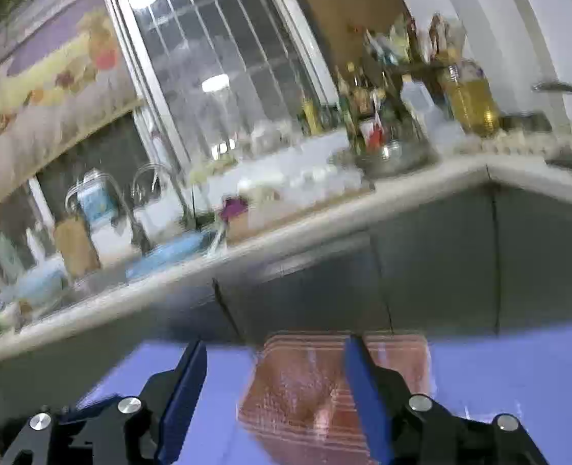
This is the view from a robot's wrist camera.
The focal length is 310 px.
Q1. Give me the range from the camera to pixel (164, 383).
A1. roughly 3.2 inches

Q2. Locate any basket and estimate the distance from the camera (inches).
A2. (303, 409), 11.3 inches

